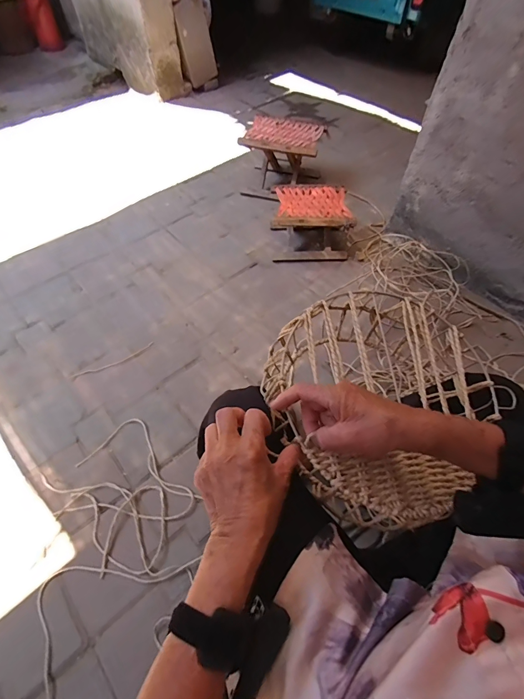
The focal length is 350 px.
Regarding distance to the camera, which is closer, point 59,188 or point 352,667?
point 352,667

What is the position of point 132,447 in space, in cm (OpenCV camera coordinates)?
(-33.7, 25.4, 91.7)

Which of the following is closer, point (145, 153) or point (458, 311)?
point (458, 311)

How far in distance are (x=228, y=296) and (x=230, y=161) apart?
3.183 feet

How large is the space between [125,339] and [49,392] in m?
0.261

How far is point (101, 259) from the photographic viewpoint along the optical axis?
1.346m

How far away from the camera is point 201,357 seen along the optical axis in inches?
42.77

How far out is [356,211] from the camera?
1.641 metres

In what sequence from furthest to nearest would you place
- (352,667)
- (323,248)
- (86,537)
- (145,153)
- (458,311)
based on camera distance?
(145,153)
(323,248)
(458,311)
(86,537)
(352,667)

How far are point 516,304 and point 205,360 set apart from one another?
1.100 m

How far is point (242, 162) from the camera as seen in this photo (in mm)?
1818

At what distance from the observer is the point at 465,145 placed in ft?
3.534

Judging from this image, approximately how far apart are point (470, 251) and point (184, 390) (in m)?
1.100

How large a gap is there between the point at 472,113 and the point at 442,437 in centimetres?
112.5

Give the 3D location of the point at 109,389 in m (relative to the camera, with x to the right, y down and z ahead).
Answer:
(-0.446, 0.116, 1.026)

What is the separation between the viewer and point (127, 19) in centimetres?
198.8

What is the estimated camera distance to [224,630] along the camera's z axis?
275 millimetres

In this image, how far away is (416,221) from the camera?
4.388 ft

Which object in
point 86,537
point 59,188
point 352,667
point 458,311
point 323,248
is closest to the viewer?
point 352,667

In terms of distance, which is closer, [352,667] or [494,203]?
[352,667]

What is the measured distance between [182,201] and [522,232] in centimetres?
132.7

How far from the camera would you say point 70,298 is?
1.236 meters

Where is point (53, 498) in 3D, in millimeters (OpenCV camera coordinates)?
(-494, 351, 832)
